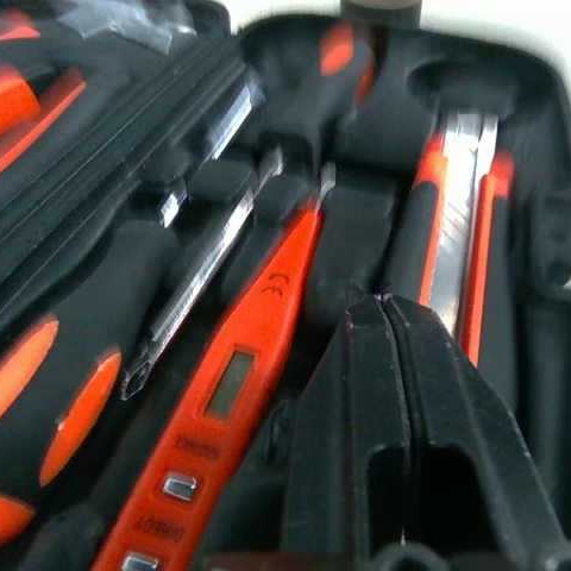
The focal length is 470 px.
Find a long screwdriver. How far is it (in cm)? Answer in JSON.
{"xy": [158, 528], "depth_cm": 8.4}
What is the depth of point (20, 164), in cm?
13.3
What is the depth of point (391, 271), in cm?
11.9
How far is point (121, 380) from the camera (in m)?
0.11
